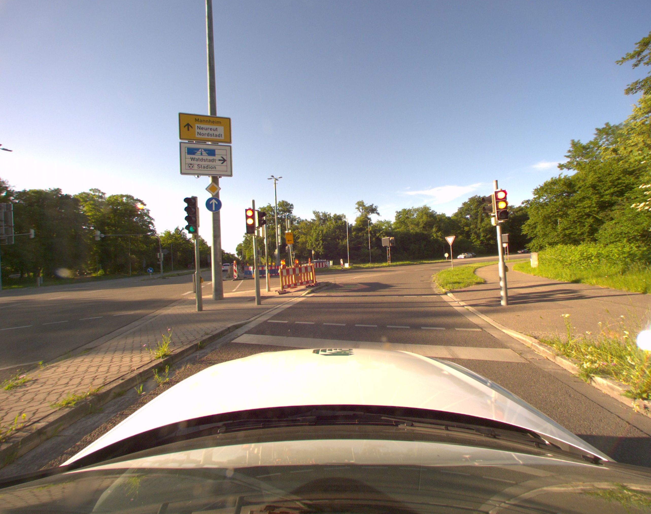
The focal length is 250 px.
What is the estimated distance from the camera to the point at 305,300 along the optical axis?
8743 mm

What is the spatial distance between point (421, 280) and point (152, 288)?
17.6 m

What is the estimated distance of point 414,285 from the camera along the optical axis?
12310mm

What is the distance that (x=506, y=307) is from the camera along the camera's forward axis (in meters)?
6.56

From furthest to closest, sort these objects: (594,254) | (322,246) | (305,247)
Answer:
1. (305,247)
2. (322,246)
3. (594,254)

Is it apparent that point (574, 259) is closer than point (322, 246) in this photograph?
Yes

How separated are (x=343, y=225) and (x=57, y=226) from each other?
189 feet

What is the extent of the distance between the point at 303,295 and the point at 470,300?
19.4 feet

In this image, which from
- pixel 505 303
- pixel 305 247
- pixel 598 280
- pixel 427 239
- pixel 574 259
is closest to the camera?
pixel 505 303

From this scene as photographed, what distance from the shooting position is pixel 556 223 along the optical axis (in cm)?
2170

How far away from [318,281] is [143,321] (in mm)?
8934

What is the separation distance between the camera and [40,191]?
47580 mm

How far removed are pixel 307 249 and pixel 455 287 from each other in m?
46.9

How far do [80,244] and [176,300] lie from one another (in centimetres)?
5905

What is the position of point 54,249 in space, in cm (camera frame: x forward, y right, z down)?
(4529, -4894, -131)

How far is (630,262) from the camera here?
9.29 metres

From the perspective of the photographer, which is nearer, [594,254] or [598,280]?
[598,280]

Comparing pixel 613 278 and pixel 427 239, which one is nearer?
pixel 613 278

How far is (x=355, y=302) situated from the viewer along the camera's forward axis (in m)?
8.18

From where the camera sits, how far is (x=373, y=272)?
22.5 m

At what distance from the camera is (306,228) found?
6239 cm

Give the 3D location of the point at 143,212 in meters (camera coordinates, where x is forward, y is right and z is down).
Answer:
(72.34, -52.79, -12.92)

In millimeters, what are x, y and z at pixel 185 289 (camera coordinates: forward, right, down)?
(14788, -8313, 1916)
